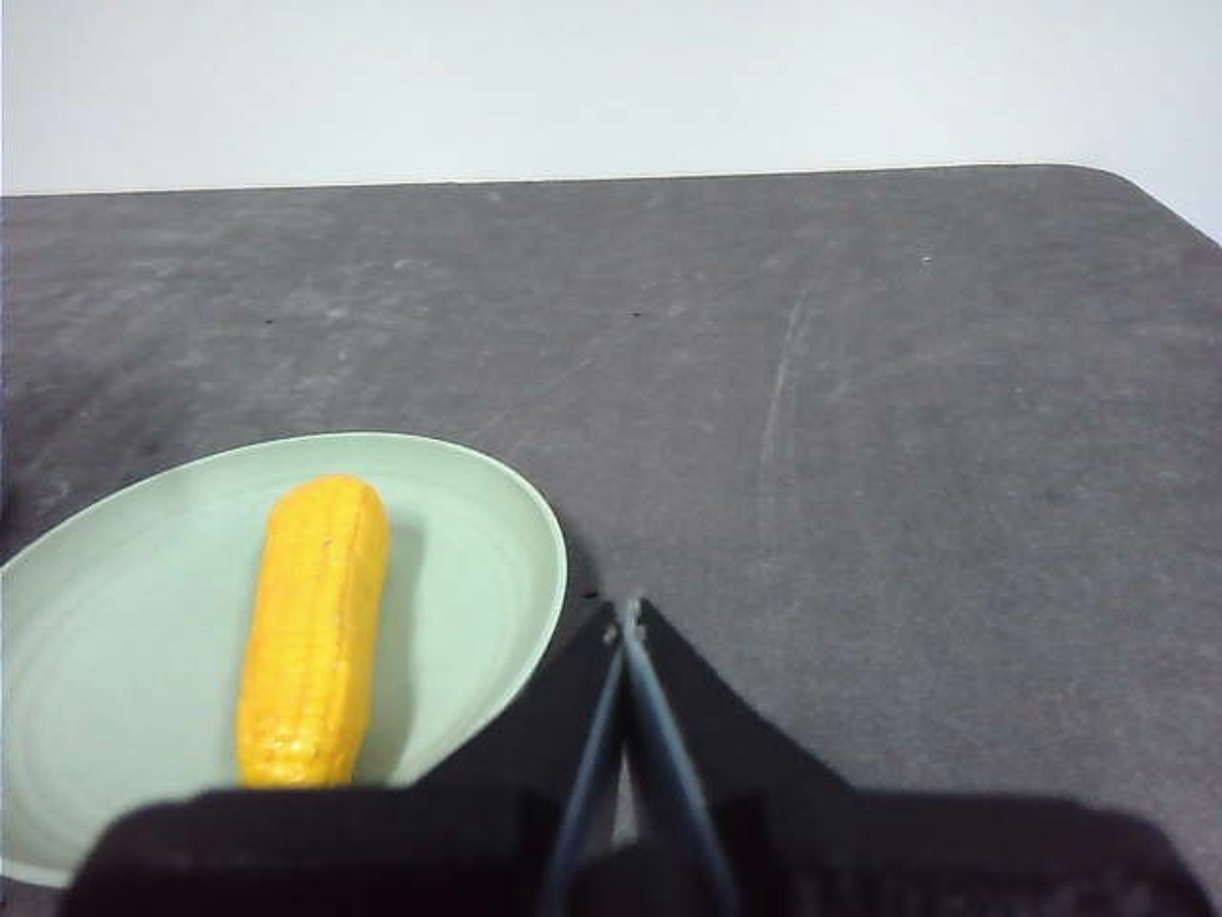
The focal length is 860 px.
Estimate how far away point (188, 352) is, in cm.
50.7
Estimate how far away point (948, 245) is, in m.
0.590
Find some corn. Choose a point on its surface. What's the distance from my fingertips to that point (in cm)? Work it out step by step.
Where the fingertips would meet: pixel (625, 622), depth ≈ 13.4 cm
Corn: pixel (308, 679), depth ≈ 24.0 cm
Forward = object depth - fingertip depth = 24.0 - 13.4 = 10.6 cm
Right of the fingertips ≈ -8.8 cm
Down from the fingertips ≈ 3.6 cm
Total distance = √(forward² + right² + down²) = √(10.6² + (-8.8)² + 3.6²) = 14.2 cm
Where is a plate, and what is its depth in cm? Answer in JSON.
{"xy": [128, 600], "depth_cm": 31.9}
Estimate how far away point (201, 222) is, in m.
0.711
